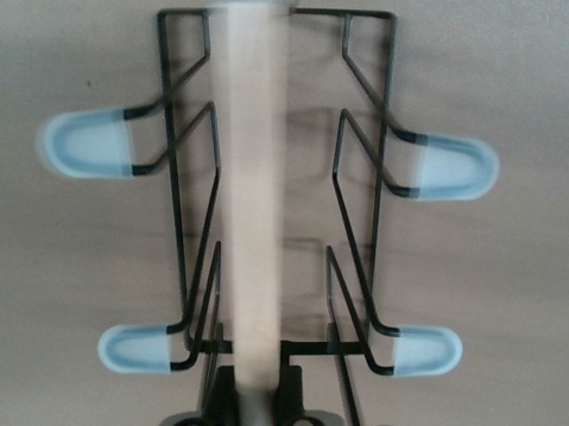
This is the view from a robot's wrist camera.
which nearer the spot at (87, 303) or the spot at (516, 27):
The spot at (516, 27).
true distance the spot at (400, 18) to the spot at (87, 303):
28.1 centimeters.
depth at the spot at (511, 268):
31.1 centimeters.
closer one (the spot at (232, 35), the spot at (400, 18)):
The spot at (232, 35).
